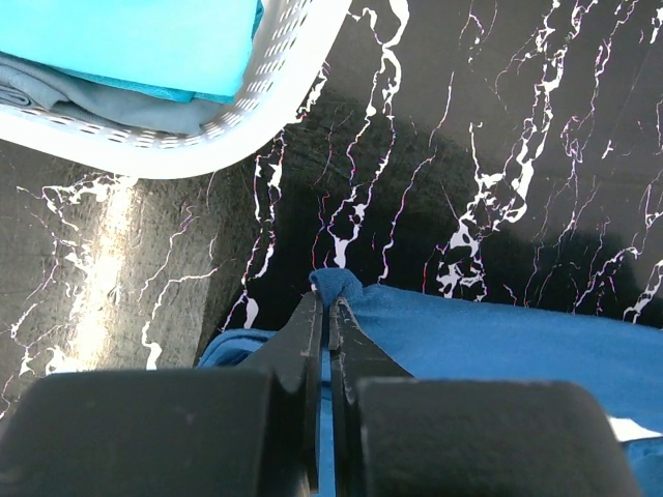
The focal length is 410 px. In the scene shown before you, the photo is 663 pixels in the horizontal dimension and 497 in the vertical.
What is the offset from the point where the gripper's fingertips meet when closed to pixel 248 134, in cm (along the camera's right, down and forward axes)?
(-3.6, -7.2, 3.1)

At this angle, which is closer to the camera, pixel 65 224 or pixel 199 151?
pixel 199 151

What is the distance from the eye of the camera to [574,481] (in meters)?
0.029

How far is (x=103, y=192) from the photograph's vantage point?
24.8cm

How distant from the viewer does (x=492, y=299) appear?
345mm

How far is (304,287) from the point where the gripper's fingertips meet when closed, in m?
0.150

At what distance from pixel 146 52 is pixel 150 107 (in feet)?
0.085

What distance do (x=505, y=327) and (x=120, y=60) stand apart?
29.0cm

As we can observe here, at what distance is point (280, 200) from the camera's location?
27.7 centimetres

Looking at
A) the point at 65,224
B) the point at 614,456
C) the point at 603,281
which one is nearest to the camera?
the point at 614,456

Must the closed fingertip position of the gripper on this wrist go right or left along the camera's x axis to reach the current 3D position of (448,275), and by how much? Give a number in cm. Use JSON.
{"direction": "right", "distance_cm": 9.5}

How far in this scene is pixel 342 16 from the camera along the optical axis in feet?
0.574

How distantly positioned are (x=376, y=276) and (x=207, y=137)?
0.167 m

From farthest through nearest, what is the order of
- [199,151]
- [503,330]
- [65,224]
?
[503,330] → [65,224] → [199,151]

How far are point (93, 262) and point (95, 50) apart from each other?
0.134 metres

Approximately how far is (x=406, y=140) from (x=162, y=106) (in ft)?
0.542

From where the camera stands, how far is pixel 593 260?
1.191 ft

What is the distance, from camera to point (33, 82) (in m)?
0.172

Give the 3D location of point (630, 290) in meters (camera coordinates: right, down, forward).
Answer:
(0.287, 0.037, 0.385)

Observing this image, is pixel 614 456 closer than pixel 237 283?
Yes

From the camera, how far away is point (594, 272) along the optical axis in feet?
1.205

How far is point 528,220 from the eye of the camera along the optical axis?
0.334 meters

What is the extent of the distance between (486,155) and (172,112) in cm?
22.6

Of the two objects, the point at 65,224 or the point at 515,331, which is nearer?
the point at 65,224

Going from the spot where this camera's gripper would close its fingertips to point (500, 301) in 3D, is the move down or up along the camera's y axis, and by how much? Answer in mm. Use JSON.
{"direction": "down", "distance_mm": 24}

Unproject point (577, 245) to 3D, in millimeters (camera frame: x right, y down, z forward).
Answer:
(216, -6, 354)

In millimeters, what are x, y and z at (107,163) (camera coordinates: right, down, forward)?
(-95, -38, 168)
